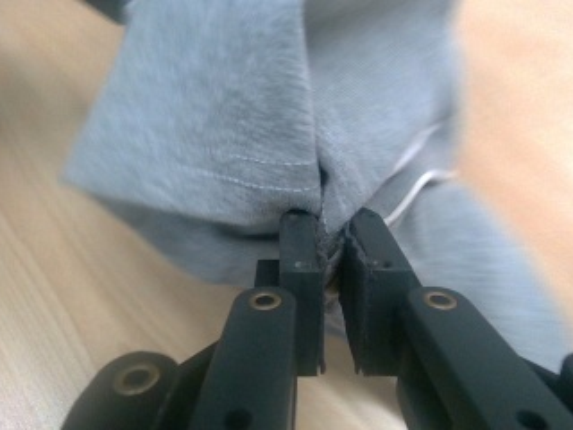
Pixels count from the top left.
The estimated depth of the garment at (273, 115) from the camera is 10.2 cm.
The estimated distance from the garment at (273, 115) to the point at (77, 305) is 12.9 cm.
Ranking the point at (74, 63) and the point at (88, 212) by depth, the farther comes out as the point at (74, 63).
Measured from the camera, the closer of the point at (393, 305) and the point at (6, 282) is the point at (393, 305).
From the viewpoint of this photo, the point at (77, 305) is 17.1 cm away.
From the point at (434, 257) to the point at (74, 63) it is 24.1 cm.
